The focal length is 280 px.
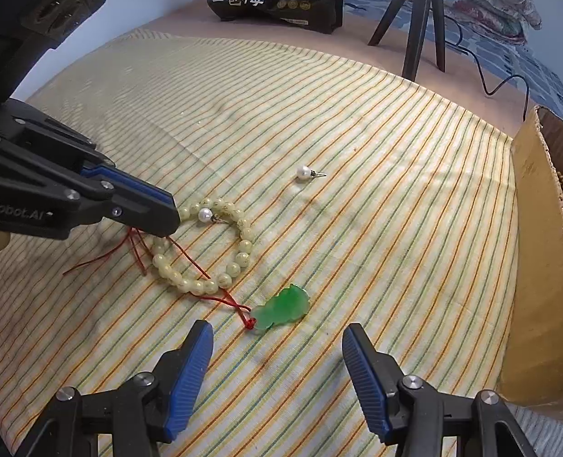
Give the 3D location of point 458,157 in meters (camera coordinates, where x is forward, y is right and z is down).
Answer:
(0.195, 0.146, -0.062)

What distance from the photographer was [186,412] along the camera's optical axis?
0.230ft

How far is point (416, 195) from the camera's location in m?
0.171

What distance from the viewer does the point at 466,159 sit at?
0.636 ft

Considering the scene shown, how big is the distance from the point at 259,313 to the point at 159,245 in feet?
0.233

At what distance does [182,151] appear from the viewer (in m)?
0.196

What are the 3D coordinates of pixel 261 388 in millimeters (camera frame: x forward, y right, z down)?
(114, -9, 73)

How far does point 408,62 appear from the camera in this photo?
265 mm

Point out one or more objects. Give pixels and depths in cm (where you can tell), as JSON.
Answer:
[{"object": "pearl earring", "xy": [205, 214], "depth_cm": 16.1}, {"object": "green pendant", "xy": [282, 308], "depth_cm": 13.4}, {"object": "pale bead bracelet", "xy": [223, 250]}, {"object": "cardboard box", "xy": [546, 282]}, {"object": "tripod", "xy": [423, 9]}]

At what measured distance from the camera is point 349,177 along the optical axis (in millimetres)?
179

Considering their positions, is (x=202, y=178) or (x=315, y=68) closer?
(x=202, y=178)

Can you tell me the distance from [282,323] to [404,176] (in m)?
0.128

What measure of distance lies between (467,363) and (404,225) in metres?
0.090

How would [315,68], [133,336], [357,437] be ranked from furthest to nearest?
[315,68] → [133,336] → [357,437]

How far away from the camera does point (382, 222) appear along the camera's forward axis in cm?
16.0

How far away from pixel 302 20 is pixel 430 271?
0.409 m

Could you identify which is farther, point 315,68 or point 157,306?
point 315,68

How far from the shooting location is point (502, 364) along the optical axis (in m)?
0.111
